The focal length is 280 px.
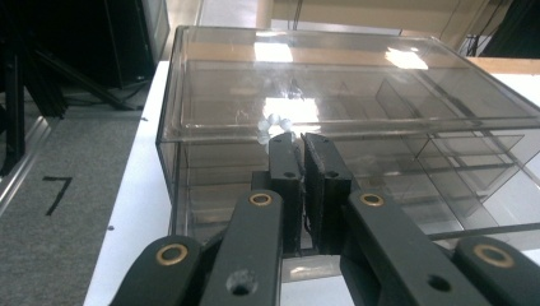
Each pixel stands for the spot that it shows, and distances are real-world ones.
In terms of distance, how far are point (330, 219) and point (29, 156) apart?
1.391 metres

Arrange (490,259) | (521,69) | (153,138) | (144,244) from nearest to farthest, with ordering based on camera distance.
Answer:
(490,259) → (144,244) → (153,138) → (521,69)

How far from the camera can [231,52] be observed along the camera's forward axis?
0.199m

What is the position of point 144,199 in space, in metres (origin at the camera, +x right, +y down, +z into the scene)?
(-0.101, 0.037, 0.221)

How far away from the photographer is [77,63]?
4.184 ft

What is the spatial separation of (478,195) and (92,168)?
1217 millimetres

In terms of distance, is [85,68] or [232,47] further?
[85,68]

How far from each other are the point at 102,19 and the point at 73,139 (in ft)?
1.737

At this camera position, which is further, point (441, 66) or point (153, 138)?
point (153, 138)

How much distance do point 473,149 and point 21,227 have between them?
3.888 feet

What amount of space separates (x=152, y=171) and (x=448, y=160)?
0.233 m

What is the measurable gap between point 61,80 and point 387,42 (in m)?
1.557

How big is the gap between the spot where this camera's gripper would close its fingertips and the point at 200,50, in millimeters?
128

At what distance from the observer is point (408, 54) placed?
22.7cm

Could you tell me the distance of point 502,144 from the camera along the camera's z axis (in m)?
0.186

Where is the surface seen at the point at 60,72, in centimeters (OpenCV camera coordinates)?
(-90.1, -34.9, 117.8)

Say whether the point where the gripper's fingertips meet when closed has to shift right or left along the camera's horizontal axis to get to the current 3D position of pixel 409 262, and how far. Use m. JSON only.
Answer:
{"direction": "right", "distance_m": 0.017}

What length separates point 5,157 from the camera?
3.354 feet

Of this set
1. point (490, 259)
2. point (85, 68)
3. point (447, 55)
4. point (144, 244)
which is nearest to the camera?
point (490, 259)

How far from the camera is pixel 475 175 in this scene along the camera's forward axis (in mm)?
197

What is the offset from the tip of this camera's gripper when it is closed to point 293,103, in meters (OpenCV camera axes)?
(0.004, -0.031, 0.053)

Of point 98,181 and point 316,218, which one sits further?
point 98,181

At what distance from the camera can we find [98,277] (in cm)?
17.6

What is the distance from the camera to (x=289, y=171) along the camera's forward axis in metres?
0.085

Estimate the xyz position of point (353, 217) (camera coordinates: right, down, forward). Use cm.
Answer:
(2.1, 1.7, 7.1)

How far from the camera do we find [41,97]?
1.191 meters

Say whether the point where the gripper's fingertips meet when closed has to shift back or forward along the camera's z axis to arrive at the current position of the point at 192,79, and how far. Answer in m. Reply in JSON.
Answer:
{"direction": "forward", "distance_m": 0.058}
